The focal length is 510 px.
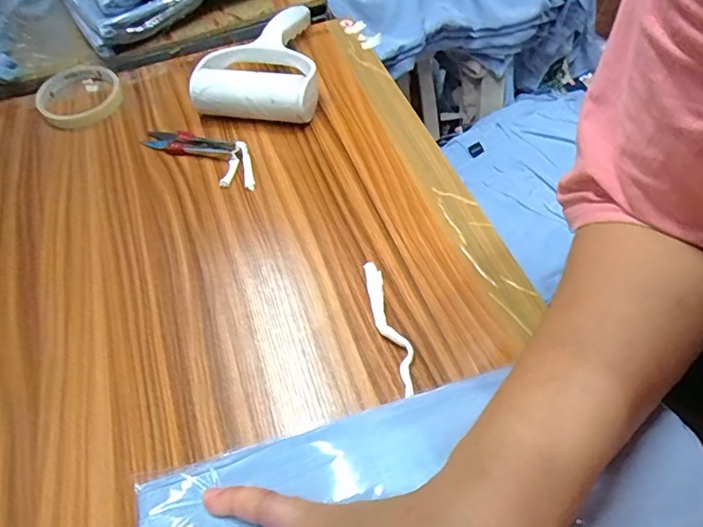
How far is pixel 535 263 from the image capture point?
842 mm

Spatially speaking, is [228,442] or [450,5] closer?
[228,442]

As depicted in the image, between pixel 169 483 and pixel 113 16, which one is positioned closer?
pixel 169 483

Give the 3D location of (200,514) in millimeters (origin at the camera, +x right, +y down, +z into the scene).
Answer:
(-68, 114, 231)

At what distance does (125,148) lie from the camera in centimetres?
46.8

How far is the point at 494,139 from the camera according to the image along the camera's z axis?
99.7cm

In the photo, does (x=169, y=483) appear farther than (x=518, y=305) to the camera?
No

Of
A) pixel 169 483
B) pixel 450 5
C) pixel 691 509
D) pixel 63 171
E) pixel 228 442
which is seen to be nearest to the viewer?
pixel 691 509

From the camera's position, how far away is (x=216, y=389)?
0.331 m

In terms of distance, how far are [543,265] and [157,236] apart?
25.28 inches

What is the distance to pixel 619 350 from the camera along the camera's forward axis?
0.726ft

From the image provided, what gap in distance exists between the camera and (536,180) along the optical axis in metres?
0.907

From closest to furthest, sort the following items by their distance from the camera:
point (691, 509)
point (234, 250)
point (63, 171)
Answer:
point (691, 509) < point (234, 250) < point (63, 171)

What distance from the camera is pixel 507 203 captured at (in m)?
0.890

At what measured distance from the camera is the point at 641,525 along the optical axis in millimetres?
206

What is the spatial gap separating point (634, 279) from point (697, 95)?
0.086 m

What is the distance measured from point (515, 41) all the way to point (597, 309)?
0.880 m

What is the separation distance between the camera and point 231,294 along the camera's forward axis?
37.6cm

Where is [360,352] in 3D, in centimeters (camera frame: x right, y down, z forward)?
(0.6, 6.0, 34.0)

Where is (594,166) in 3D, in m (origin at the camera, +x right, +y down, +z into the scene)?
(0.137, -0.055, 0.288)

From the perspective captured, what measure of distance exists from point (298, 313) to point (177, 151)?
0.684 ft

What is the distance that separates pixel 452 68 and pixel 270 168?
84.3 cm

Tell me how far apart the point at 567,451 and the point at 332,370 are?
17.0cm
